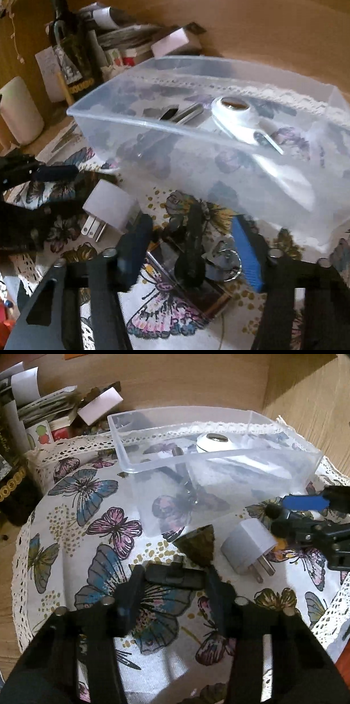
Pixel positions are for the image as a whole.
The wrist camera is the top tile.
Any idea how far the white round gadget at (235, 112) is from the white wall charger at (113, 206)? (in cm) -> ~13.9 cm
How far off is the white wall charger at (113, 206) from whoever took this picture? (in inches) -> ~4.8 in
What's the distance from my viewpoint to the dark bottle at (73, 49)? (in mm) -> ~207 mm
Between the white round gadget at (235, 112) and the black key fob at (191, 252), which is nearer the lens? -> The black key fob
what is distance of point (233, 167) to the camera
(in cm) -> ~9.4 cm
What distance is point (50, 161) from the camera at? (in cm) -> ~21.1 cm
